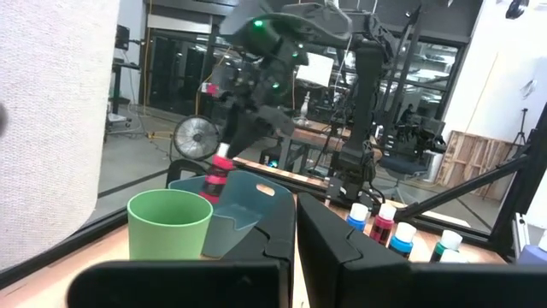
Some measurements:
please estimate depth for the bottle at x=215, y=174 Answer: around 1.5 feet
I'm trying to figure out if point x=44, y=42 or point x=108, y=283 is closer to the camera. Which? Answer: point x=108, y=283
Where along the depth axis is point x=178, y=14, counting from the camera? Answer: around 14.0 feet
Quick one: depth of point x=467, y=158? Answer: around 11.8 feet
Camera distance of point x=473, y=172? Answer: around 11.8 feet
